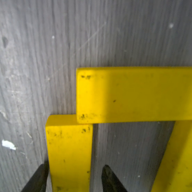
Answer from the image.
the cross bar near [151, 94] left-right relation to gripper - right
